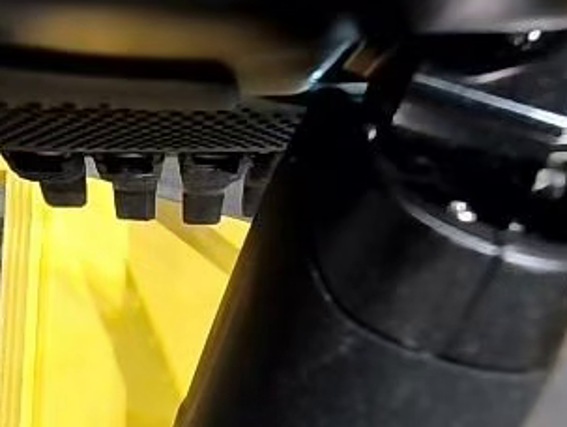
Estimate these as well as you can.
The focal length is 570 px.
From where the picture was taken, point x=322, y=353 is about 2.6 inches away.
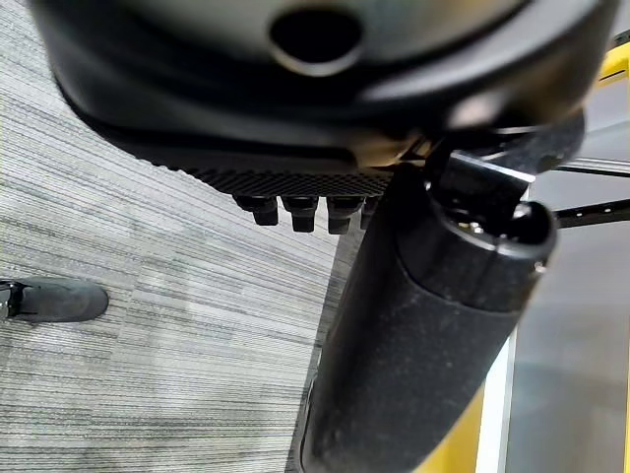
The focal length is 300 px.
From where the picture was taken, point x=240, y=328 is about 24.3 inches away.
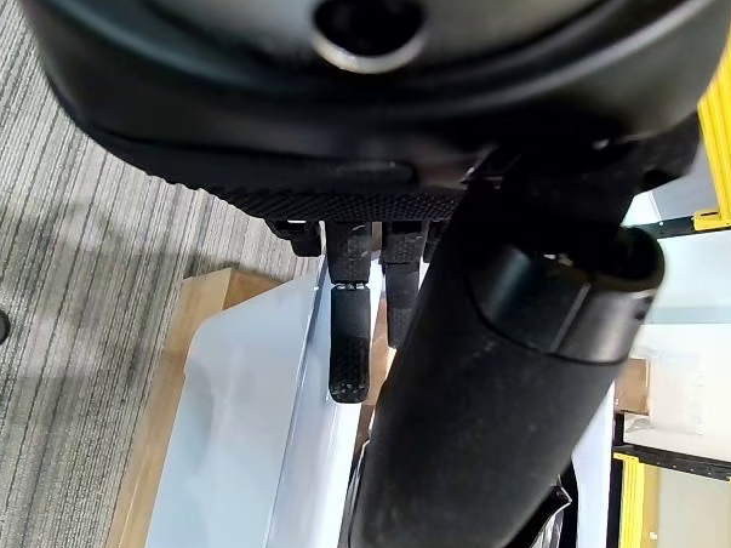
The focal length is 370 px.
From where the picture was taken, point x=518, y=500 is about 2.9 inches away.
